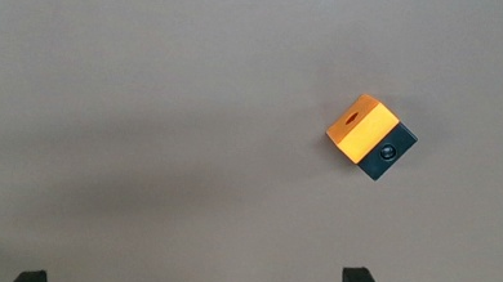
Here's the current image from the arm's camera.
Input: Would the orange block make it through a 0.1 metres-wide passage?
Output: yes
